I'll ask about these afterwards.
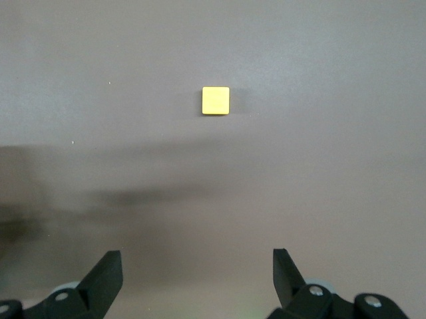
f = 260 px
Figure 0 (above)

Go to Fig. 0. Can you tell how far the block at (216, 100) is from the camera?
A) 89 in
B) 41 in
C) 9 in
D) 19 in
D) 19 in
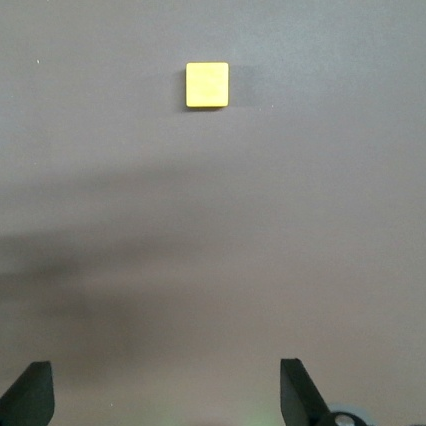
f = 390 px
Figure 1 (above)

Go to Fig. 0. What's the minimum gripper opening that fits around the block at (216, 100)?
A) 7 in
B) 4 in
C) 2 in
C) 2 in
